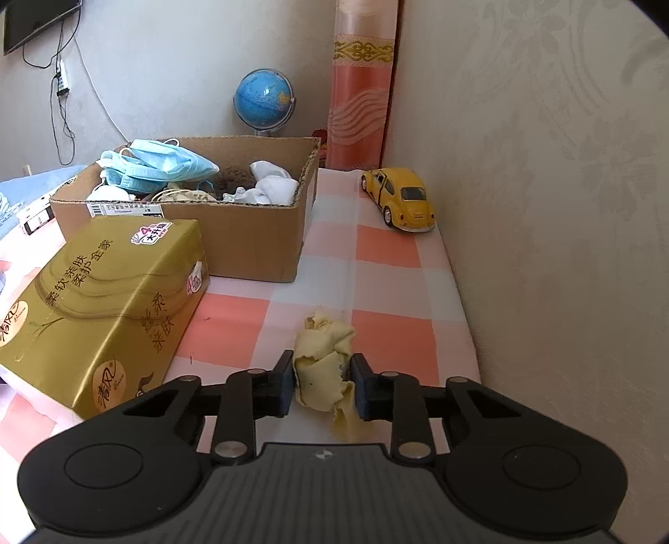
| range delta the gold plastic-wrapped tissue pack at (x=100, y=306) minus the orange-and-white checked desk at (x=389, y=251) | -0.145m |
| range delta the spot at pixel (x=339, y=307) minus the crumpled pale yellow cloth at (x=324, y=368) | 0.084m |
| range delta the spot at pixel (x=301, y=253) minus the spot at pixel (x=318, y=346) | 0.113m |
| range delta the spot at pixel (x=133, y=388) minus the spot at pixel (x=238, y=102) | -0.742m |
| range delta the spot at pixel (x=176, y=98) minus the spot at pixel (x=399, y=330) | 0.806m |
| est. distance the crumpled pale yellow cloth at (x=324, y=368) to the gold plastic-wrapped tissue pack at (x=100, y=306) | 0.106m |
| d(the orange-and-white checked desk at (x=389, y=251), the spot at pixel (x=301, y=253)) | 0.076m |
